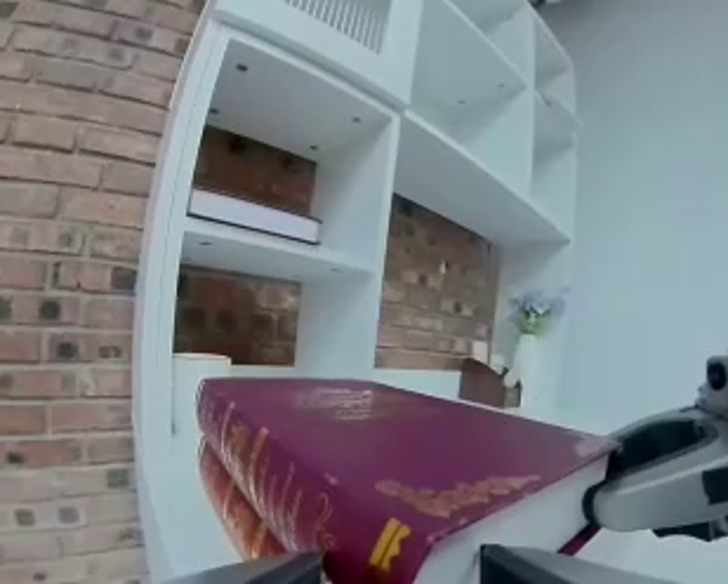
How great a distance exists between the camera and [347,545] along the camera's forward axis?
82 millimetres

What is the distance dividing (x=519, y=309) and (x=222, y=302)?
77.2 centimetres

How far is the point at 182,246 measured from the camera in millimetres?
441

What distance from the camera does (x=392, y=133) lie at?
1.796ft

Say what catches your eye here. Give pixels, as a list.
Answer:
- book [387, 479]

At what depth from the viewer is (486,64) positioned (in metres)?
0.788

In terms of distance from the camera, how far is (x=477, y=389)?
0.927 meters

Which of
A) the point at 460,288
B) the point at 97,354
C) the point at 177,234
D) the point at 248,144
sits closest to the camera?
the point at 177,234

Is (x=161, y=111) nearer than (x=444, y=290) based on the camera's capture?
Yes

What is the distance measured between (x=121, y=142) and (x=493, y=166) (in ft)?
2.608

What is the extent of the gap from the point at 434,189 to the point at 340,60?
1.337 ft

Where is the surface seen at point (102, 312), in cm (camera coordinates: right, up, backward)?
(-44.8, -1.3, -55.5)

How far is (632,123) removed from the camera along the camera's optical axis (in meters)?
0.983

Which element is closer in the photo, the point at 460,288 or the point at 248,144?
the point at 248,144

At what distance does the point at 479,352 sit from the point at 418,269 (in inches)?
11.94

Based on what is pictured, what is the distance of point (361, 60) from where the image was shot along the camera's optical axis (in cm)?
49.3

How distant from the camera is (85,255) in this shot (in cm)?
54.5

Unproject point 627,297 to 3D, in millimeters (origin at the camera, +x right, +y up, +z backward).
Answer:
(748, 20, -870)
